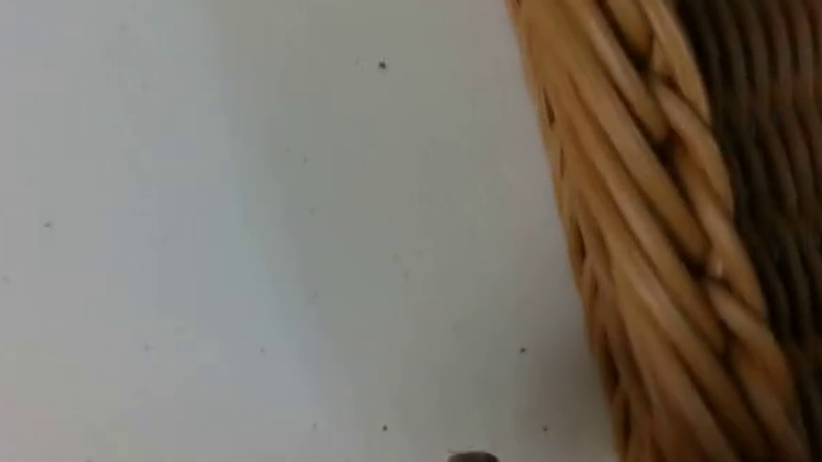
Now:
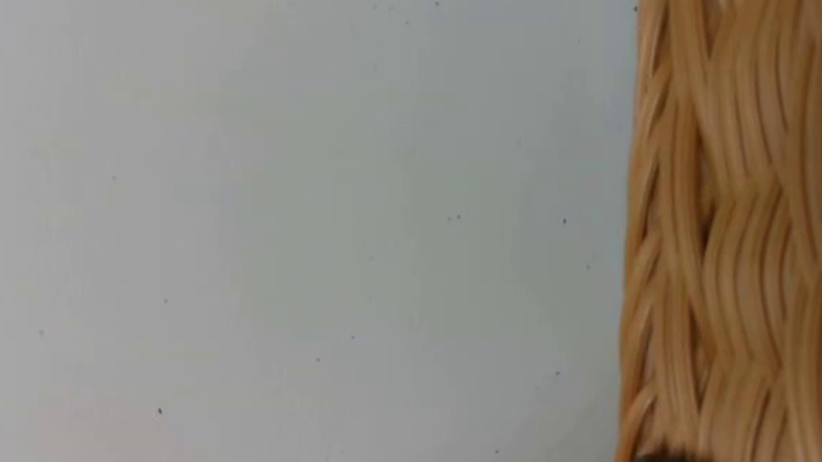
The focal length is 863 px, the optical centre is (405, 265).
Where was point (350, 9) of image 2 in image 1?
out of view
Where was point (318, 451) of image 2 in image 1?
out of view
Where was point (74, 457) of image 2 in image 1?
out of view
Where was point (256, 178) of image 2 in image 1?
out of view
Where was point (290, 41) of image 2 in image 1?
out of view
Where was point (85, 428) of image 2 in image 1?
out of view
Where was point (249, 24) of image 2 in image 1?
out of view
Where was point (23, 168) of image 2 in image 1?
out of view
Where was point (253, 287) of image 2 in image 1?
out of view
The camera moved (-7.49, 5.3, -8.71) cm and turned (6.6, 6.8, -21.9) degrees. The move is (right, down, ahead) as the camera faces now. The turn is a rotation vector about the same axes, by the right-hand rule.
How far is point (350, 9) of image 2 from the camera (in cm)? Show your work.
Same point in image 1: out of view, so can't triangulate
Depth ≈ 22.4 cm
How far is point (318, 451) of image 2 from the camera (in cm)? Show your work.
Same point in image 1: out of view, so can't triangulate
Depth ≈ 21.2 cm
